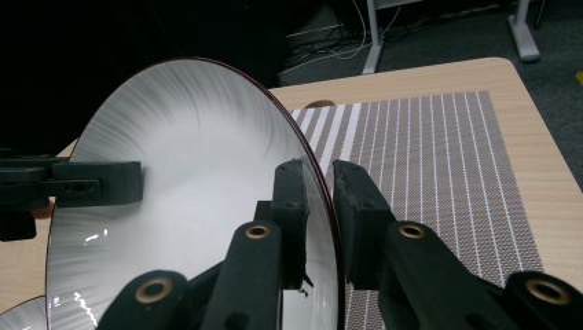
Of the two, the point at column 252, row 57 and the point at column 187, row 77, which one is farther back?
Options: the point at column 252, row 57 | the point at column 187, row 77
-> the point at column 252, row 57
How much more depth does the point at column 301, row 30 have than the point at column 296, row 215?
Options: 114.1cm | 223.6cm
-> 223.6cm
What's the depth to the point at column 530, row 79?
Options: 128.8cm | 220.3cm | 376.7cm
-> 128.8cm
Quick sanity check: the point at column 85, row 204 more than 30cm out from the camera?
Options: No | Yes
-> No
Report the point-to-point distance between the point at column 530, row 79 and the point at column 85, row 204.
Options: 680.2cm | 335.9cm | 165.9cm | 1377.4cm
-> 165.9cm
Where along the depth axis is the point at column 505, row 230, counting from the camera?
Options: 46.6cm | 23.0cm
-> 23.0cm
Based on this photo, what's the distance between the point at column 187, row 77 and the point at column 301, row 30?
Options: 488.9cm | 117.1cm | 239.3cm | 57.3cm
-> 239.3cm
